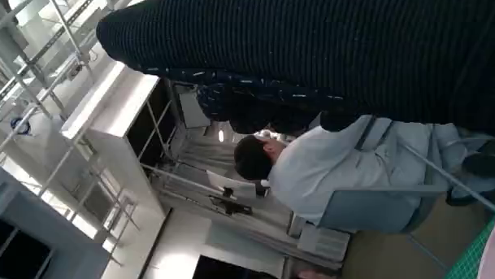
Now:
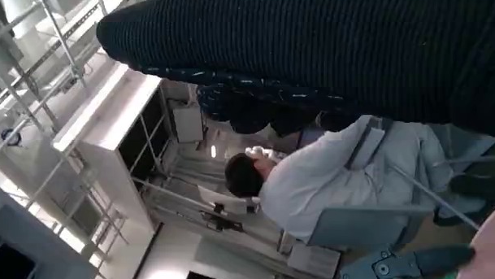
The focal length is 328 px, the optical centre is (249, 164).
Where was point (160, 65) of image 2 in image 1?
on the gripper
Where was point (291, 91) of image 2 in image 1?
on the gripper
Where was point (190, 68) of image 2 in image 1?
on the gripper
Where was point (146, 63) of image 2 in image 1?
on the gripper
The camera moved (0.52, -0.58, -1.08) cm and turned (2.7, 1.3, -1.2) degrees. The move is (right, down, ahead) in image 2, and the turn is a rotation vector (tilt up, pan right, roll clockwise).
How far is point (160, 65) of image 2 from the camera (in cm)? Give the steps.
Match in image 1: it moves with the camera, so can't triangulate
Depth by eye ~ 10.0 cm
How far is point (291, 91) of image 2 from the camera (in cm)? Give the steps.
Match in image 1: it moves with the camera, so can't triangulate
Depth by eye ~ 9.5 cm
